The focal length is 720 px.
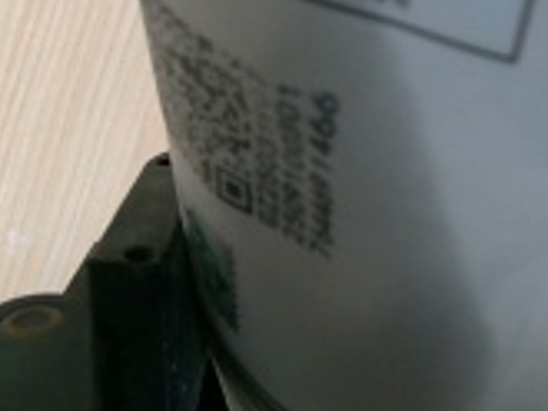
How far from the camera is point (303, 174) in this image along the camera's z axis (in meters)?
0.059

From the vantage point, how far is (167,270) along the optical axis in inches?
3.21

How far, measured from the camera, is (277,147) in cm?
5.9

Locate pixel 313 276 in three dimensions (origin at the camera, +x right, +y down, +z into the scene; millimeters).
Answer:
(4, 6, 67)

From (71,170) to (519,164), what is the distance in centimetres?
28.3

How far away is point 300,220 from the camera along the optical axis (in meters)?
0.063

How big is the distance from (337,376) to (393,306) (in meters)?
0.014

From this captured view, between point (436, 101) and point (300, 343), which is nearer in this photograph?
point (436, 101)

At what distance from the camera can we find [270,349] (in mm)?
78

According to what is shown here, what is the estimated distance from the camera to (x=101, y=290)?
0.080 meters

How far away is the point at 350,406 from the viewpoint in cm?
7.7

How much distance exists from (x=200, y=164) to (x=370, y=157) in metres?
0.019

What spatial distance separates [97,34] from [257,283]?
0.237 m

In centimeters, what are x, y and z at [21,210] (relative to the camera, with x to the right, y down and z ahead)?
(-9.9, 0.2, 29.2)

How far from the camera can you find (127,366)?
8.0 cm

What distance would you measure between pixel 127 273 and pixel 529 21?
51mm

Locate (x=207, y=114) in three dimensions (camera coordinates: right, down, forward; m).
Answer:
(-0.006, -0.008, 0.062)

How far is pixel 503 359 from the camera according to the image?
6.5 centimetres

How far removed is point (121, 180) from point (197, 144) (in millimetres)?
308

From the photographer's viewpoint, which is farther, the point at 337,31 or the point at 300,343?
the point at 300,343
